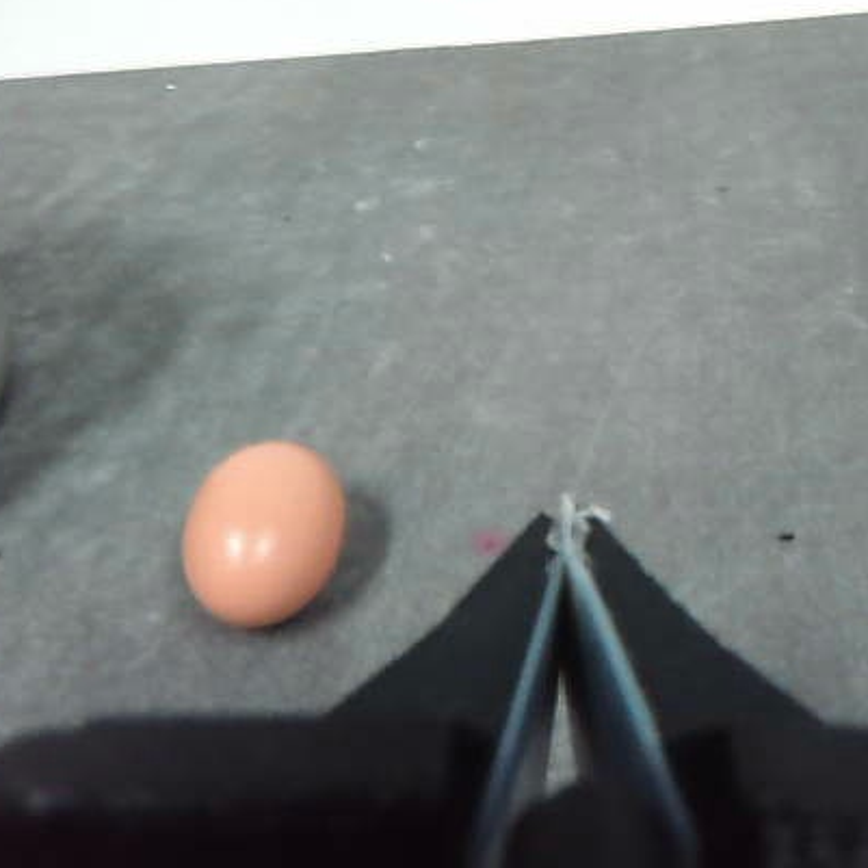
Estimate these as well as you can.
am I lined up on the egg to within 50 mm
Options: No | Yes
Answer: No
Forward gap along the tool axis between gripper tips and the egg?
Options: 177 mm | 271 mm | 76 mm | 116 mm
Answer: 116 mm
